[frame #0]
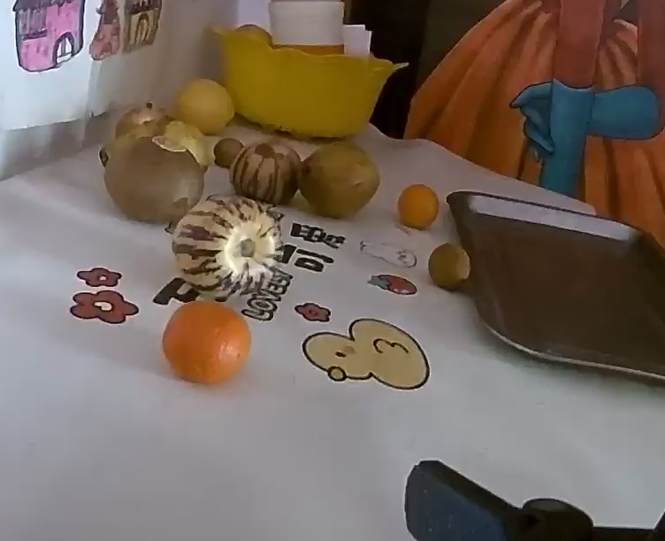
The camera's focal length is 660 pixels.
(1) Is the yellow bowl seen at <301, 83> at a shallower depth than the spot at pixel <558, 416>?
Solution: no
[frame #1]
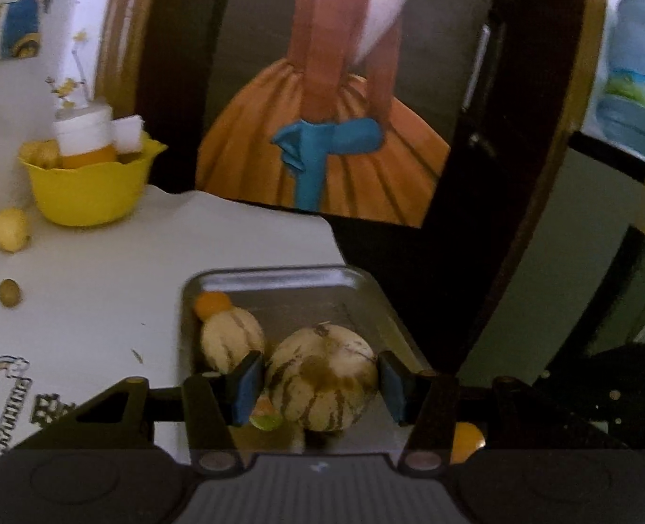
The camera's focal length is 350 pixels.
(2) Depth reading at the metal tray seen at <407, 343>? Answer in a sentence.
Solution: It's about 308 mm away.
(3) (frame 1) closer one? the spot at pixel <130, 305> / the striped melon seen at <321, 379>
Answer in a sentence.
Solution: The striped melon seen at <321, 379> is closer.
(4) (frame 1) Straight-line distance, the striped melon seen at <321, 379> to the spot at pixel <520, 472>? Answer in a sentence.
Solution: It's about 95 mm.
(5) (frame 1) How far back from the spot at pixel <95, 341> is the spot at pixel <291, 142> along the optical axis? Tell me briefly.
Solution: Around 514 mm deeper.
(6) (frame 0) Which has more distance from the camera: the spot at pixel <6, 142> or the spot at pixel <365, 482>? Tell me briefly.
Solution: Looks like the spot at pixel <6, 142>.
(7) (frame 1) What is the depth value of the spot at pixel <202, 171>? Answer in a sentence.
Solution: The spot at pixel <202, 171> sits about 763 mm away.
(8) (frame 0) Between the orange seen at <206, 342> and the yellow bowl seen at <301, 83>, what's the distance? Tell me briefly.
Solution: About 466 mm apart.
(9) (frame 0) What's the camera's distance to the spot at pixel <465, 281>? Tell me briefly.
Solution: Somewhere near 410 mm.
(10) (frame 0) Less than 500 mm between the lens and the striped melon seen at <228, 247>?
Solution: yes
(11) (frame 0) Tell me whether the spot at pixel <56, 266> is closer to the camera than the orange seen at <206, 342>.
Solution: no
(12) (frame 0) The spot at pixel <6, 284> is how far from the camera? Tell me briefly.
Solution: Somewhere near 278 mm.
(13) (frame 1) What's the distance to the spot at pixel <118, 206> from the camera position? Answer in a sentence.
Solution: The spot at pixel <118, 206> sits about 396 mm away.
